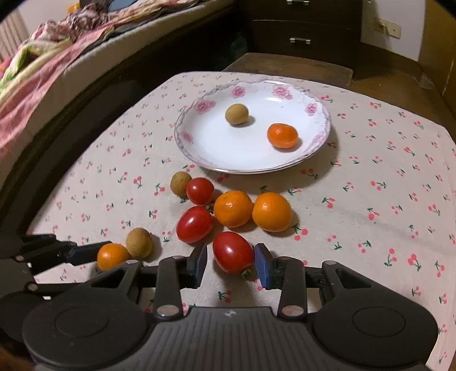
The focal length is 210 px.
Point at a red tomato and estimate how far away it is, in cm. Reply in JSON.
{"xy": [233, 251], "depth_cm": 16.0}
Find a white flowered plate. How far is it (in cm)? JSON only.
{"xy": [199, 140], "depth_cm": 26.0}
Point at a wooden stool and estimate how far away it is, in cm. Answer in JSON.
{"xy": [288, 66], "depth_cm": 39.7}
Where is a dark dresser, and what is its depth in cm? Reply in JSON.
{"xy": [301, 25], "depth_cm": 67.5}
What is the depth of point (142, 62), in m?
0.423
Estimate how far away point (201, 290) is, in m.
0.174
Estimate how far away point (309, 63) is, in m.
0.396
